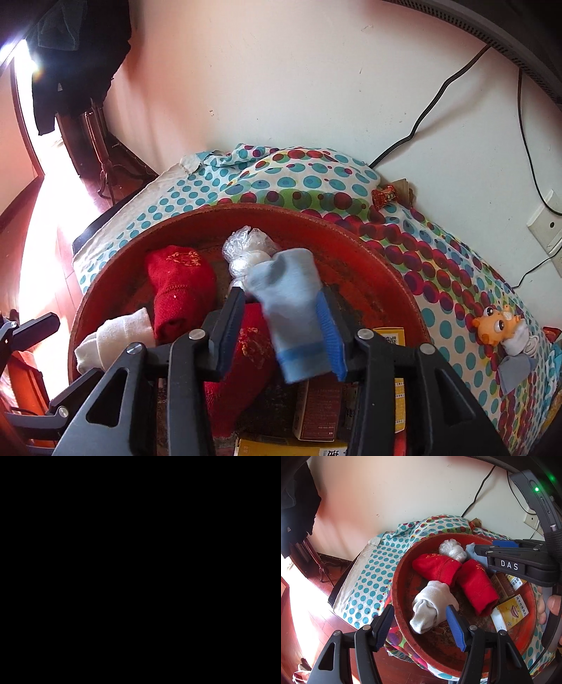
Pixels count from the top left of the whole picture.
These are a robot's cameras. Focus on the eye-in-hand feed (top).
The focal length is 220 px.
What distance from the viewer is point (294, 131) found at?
1.270 feet

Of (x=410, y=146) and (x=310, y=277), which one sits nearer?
(x=310, y=277)

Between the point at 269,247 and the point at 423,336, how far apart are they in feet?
0.537

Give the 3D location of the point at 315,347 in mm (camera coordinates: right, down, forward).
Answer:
(20, 62, 110)

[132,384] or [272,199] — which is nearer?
[132,384]

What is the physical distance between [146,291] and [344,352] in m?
0.195

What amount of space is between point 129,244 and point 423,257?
0.351 meters

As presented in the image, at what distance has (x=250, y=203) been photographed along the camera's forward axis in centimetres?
21.8

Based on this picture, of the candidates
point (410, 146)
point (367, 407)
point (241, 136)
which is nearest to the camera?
point (367, 407)

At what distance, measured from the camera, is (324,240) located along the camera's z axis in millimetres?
221

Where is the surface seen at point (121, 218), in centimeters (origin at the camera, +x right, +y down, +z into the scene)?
(-38.0, -4.9, 41.7)

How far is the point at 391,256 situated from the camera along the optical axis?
0.244m

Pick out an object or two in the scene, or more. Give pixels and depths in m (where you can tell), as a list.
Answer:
- red candy wrapper [386, 196]: 0.286 m
- round red tray [372, 259]: 0.197 m
- clear plastic bag [244, 247]
- orange toy [498, 326]
- white sock [116, 333]: 0.115 m
- dotted cloth [316, 183]: 0.276 m

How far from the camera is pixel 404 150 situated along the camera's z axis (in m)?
0.276

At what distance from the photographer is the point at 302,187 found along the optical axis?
273mm

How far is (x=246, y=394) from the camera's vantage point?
0.110m

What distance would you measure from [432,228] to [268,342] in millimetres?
312

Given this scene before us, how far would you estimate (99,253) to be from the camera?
1.154 ft
